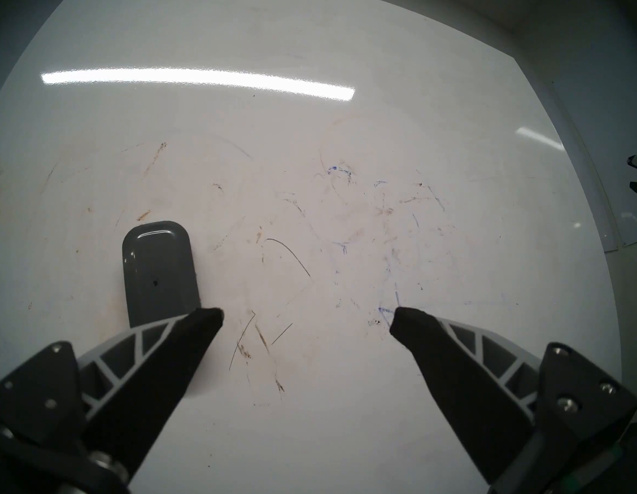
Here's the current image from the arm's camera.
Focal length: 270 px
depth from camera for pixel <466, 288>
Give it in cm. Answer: 34.7 centimetres
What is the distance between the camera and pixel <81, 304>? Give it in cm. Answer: 20.7 centimetres
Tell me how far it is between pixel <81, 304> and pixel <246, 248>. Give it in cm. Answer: 16.5 centimetres
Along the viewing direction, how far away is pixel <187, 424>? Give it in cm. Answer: 20.8 centimetres
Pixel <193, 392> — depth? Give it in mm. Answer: 218 millimetres
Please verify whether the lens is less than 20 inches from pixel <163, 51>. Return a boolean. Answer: true
